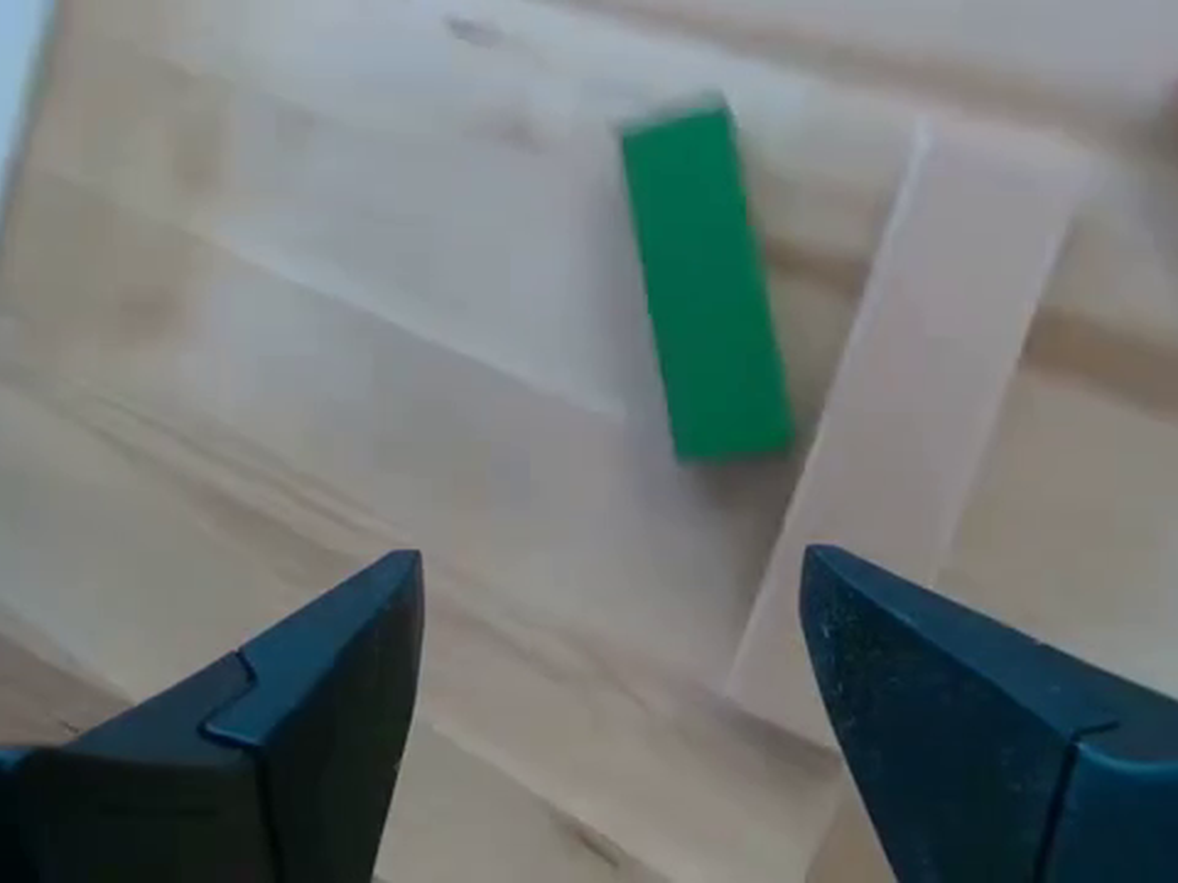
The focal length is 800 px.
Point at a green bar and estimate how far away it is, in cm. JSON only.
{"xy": [703, 283], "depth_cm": 16.9}
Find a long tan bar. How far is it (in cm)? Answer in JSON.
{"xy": [911, 428], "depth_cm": 15.4}
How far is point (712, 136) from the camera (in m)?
0.168
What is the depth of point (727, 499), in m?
0.180
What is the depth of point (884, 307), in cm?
15.6
